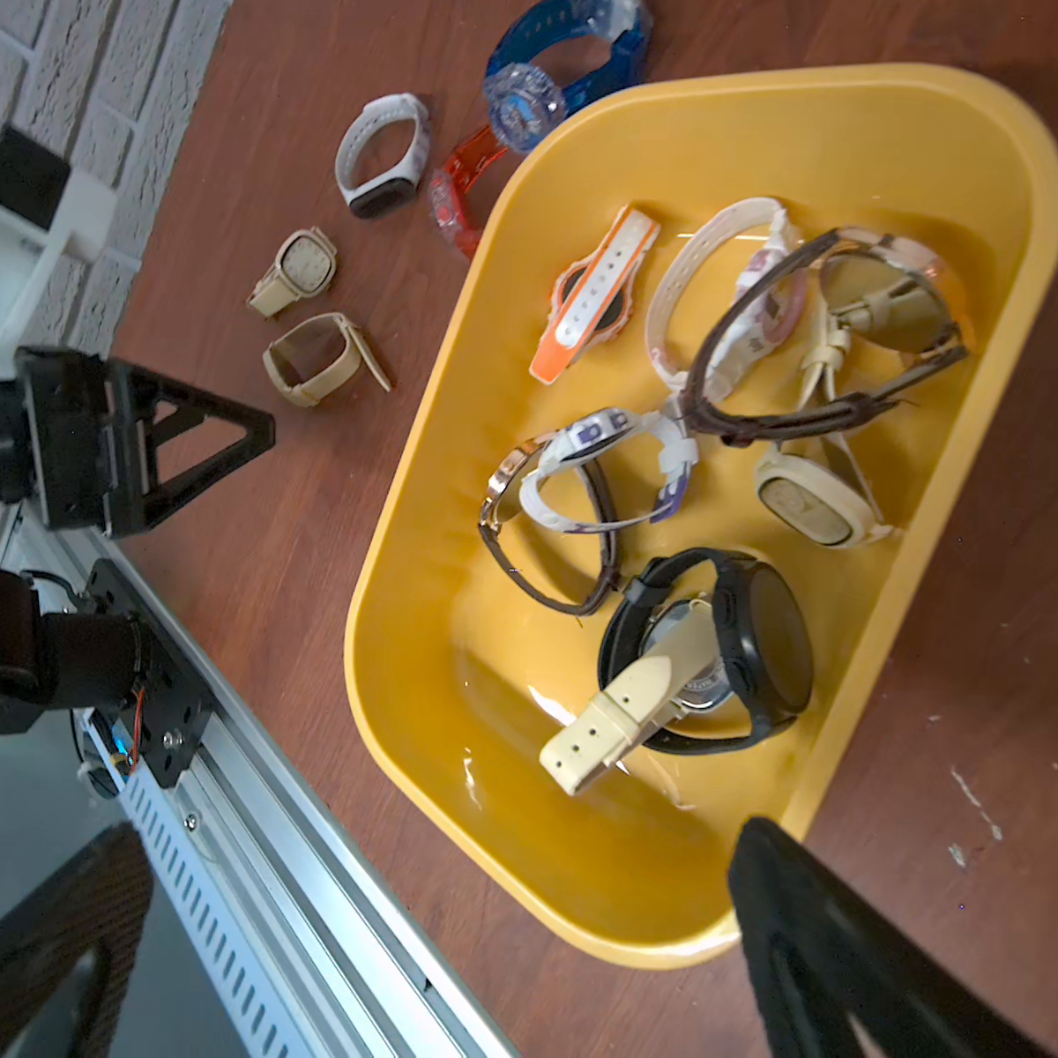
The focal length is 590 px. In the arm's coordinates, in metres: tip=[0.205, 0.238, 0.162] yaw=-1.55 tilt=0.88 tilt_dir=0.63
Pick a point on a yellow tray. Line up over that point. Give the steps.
Yellow tray: pixel (914, 152)
Where the gripper would land: (676, 755)
Error right in the picture: about 0.084 m
Error up in the picture: about 0.158 m
Picture right, in the arm's axes = (cos(yaw), sin(yaw)) = (cos(-1.55), sin(-1.55)) = (0.021, -1.000)
Picture up, in the arm's axes = (-sin(yaw), cos(yaw)) = (1.000, 0.021)
Move = error right * picture right + error up * picture up = 0.084 * (0.021, -1.000) + 0.158 * (1.000, 0.021) = (0.160, -0.081) m
Target = tip + move = (0.205, 0.238) + (0.160, -0.081) = (0.365, 0.157) m
Length of the move = sqrt(0.160^2 + (-0.081)^2) = 0.179 m
Lined up already (within 0.02 m)? 0.179 >= 0.02, so no
